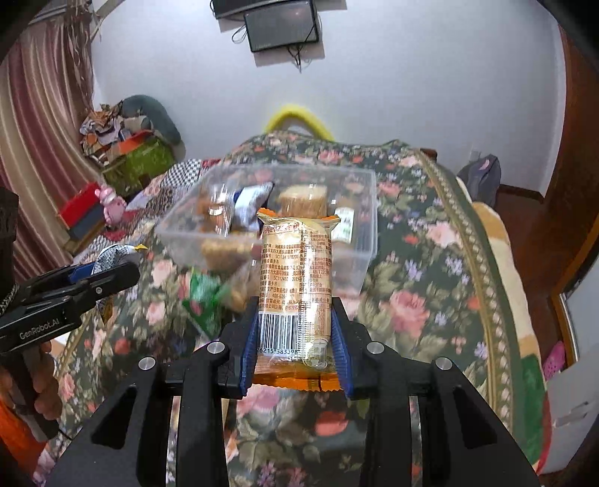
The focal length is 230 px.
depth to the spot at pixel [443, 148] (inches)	47.0
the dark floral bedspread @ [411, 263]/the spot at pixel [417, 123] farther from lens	spot at pixel [417, 123]
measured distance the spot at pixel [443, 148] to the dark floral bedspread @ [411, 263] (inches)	56.5
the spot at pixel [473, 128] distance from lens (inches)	39.9
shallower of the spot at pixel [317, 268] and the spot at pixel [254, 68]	spot at pixel [317, 268]
